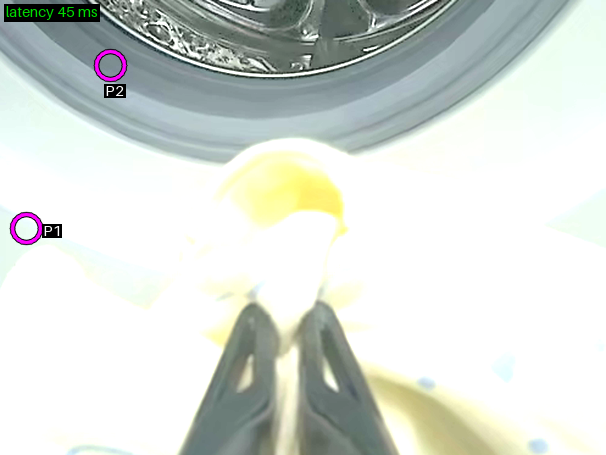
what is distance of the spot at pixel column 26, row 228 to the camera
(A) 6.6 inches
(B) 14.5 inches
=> (B)
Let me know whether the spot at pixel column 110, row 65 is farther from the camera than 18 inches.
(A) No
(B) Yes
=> (A)
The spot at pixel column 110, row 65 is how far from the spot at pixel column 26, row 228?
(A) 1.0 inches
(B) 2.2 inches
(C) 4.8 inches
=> (C)
